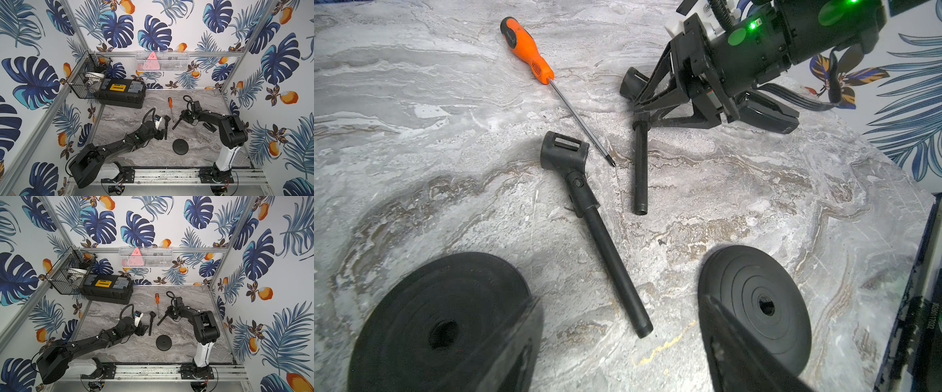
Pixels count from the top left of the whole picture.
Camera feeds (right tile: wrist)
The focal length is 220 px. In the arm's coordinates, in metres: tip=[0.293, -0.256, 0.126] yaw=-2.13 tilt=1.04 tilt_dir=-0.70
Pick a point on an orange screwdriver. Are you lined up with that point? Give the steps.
Orange screwdriver: at (528, 51)
Where the gripper would land if it went straight down: (593, 319)
Offset right in the picture ≈ -0.111 m
Offset up in the picture ≈ 0.290 m
Picture right, in the arm's axes = (cos(yaw), sin(yaw)) = (cos(-2.13), sin(-2.13)) = (-0.531, -0.848)
Picture up, in the arm's axes = (-sin(yaw), cos(yaw)) = (0.848, -0.531)
Move = offset right · picture right + offset up · picture up = -0.111 · (-0.531, -0.848) + 0.290 · (0.848, -0.531) = (0.305, -0.060) m
Target = tip + move = (0.293, -0.256) + (0.305, -0.060) = (0.598, -0.316) m
Length of the move = √(0.305² + (-0.060)²) = 0.311 m
Lined up (within 0.02 m)? 0.311 ≥ 0.02, so no
